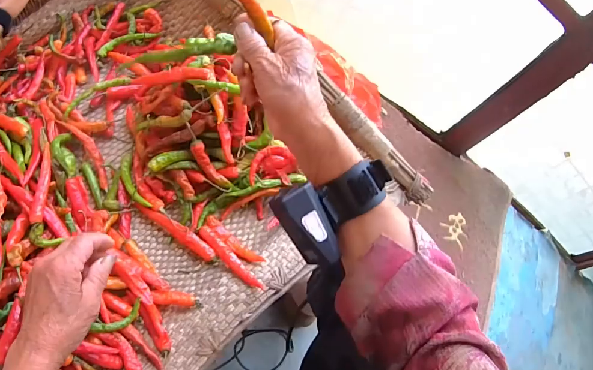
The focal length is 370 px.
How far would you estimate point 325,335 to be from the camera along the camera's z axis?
384 mm

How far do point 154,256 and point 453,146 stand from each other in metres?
1.080

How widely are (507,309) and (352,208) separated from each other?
3.499 feet

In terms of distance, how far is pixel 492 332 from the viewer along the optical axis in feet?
3.247

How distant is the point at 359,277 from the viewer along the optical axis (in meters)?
0.297

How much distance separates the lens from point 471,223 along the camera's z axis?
1.105m

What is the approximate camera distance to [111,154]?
443mm

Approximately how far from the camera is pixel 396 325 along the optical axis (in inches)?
11.09

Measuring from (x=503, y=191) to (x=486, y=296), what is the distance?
0.389 m

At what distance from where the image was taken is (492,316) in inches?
39.85

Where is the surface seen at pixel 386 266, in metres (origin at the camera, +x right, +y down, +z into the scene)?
(0.074, 0.063, 0.289)

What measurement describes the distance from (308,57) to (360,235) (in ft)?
0.508

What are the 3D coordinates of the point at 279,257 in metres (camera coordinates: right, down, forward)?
(-0.020, 0.089, 0.449)

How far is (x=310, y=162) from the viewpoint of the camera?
11.91 inches

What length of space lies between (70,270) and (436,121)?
1.149 m

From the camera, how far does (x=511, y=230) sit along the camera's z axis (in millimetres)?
1205

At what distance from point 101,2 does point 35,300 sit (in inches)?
21.00

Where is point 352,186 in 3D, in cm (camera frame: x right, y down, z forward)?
(4.4, 0.0, 29.0)
